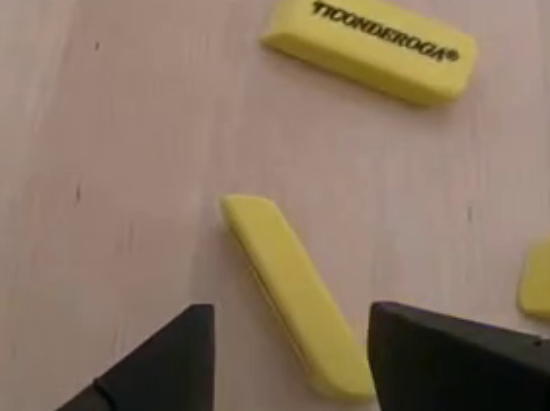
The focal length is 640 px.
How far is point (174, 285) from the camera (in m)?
0.16
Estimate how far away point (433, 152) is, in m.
0.17
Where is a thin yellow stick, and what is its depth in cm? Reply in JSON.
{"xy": [295, 295], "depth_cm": 15.2}
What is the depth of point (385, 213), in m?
0.17
